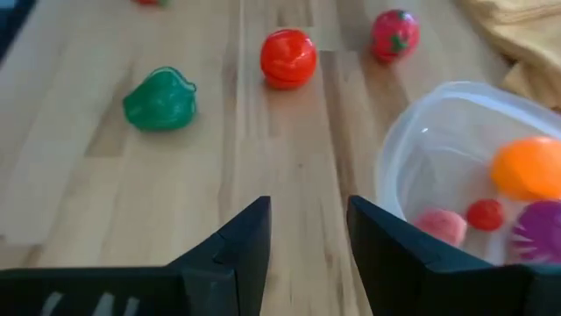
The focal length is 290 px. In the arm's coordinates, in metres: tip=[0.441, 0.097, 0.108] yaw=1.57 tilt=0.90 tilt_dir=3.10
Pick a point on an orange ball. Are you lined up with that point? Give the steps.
Orange ball: at (527, 161)
Going straight down, the gripper lands at: (292, 266)
Offset right in the picture ≈ 0.181 m
Offset up in the picture ≈ 0.071 m
Picture right, in the arm's axes = (cos(yaw), sin(yaw)) = (cos(1.57), sin(1.57)) = (0.001, 1.000)
Picture up, in the arm's axes = (-sin(yaw), cos(yaw)) = (-1.000, 0.001)
Move = offset right × picture right + offset up × picture up = 0.181 × (0.001, 1.000) + 0.071 × (-1.000, 0.001) = (-0.071, 0.181) m
Target = tip + move = (0.441, 0.097) + (-0.071, 0.181) = (0.370, 0.278) m
Length of the move = √((-0.071)² + 0.181²) = 0.194 m
Lined up (within 0.02 m)? 0.194 ≥ 0.02, so no
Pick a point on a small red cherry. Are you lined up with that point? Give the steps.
Small red cherry: at (486, 214)
Going straight down, the gripper lands at: (292, 266)
Offset right in the picture ≈ 0.144 m
Offset up in the picture ≈ 0.034 m
Picture right, in the arm's axes = (cos(yaw), sin(yaw)) = (cos(1.57), sin(1.57)) = (0.001, 1.000)
Picture up, in the arm's axes = (-sin(yaw), cos(yaw)) = (-1.000, 0.001)
Move = offset right × picture right + offset up × picture up = 0.144 × (0.001, 1.000) + 0.034 × (-1.000, 0.001) = (-0.034, 0.144) m
Target = tip + move = (0.441, 0.097) + (-0.034, 0.144) = (0.407, 0.241) m
Length of the move = √((-0.034)² + 0.144²) = 0.148 m
Lined up (within 0.02 m)? 0.148 ≥ 0.02, so no
